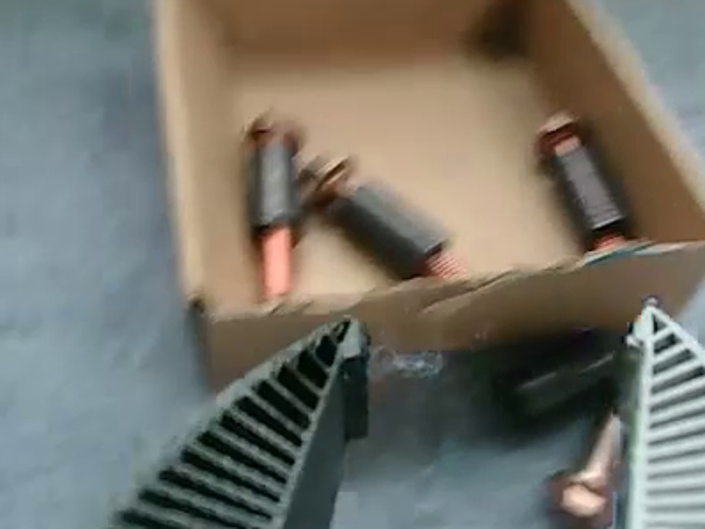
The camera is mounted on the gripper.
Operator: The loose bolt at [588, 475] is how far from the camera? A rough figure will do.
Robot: around 0.22 meters
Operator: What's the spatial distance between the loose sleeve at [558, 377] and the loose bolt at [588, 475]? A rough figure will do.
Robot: around 0.03 meters
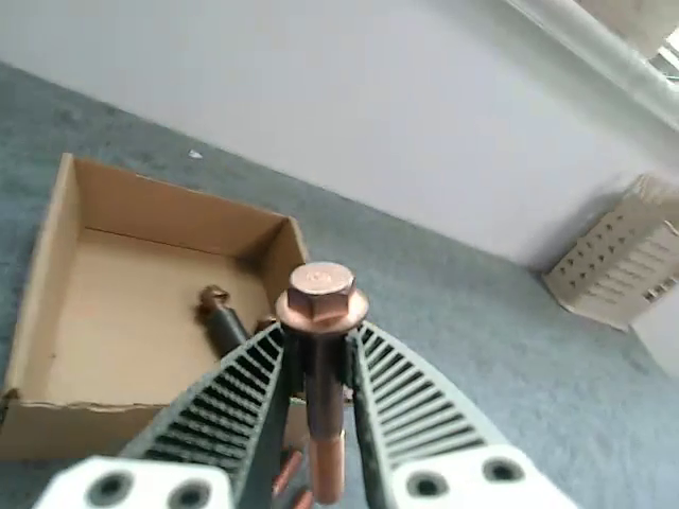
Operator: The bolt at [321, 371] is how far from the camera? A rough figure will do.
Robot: around 0.12 meters
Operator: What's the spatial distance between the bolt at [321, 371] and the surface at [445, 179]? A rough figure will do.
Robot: around 0.46 meters
